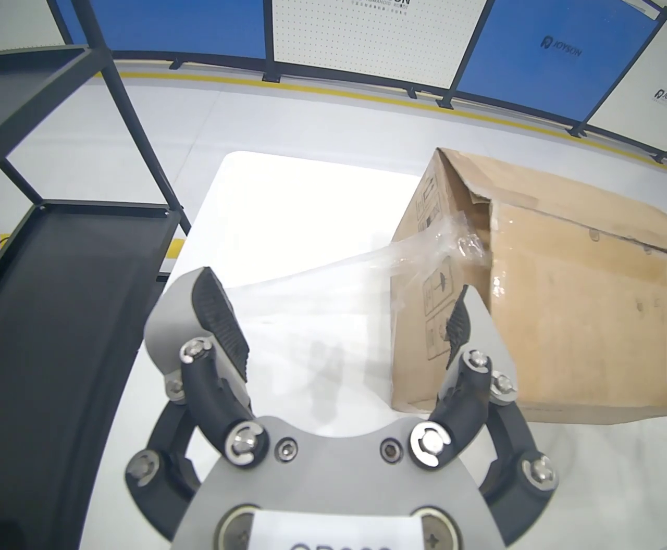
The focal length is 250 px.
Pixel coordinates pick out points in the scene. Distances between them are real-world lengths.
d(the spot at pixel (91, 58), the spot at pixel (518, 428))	60.3 cm
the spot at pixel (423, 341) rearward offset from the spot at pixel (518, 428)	13.9 cm
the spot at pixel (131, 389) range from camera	24.5 cm
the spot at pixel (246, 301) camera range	31.2 cm
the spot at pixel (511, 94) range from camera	195.7 cm
